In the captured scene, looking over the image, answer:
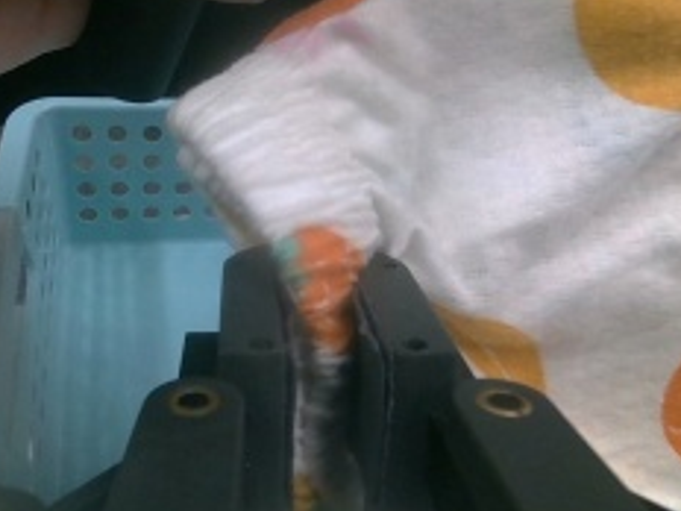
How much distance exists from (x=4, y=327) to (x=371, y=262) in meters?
0.134

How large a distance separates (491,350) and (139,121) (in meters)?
0.197

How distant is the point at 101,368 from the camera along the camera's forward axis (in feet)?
0.858

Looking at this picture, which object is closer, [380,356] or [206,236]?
[380,356]

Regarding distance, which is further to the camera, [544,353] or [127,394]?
[127,394]

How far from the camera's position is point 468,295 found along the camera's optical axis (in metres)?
0.122

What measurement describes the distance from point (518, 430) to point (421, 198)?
63 mm

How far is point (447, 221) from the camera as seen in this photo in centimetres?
12.4

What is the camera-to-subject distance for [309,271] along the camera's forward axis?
93 mm

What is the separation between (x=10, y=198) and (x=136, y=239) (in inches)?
3.96

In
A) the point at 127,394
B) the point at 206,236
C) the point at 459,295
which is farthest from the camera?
the point at 206,236

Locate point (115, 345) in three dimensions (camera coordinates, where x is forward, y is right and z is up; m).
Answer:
(0.271, -0.099, -0.040)

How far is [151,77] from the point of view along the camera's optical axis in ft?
0.470

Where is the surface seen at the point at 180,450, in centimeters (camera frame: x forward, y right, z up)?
(5.9, -1.5, -1.9)

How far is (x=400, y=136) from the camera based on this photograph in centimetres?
12.1

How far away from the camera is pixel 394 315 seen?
0.083 meters

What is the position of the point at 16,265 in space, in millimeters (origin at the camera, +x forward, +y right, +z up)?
(201, -109, -3)

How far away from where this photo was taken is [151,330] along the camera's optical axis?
0.280m

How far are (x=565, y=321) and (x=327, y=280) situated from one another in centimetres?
5.5

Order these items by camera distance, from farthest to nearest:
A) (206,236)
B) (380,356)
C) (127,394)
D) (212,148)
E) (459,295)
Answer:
(206,236)
(127,394)
(459,295)
(212,148)
(380,356)

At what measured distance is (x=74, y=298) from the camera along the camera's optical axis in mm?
281
